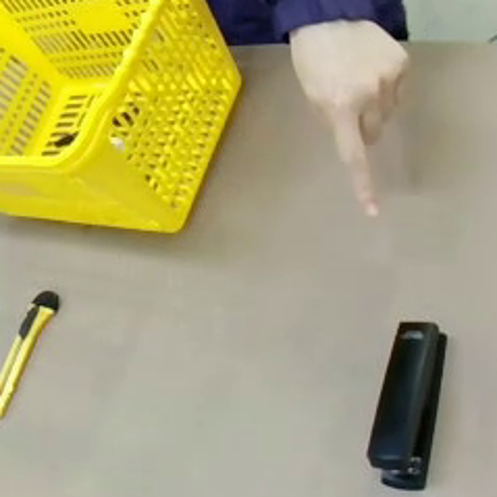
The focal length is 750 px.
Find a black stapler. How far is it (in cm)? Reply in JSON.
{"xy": [410, 394], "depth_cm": 50.3}
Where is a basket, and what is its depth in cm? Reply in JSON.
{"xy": [69, 92], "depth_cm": 90.9}
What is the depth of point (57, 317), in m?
0.779
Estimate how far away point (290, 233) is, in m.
0.665
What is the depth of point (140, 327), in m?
0.715
